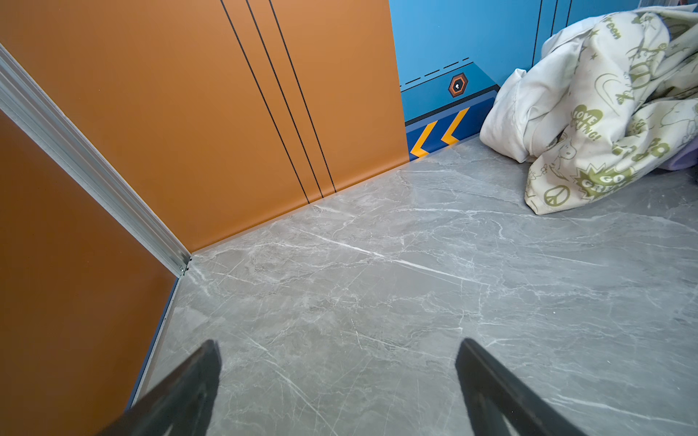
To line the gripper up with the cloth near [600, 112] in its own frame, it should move 13 in right and 2 in up.
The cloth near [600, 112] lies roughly 16 in from the fingertips.
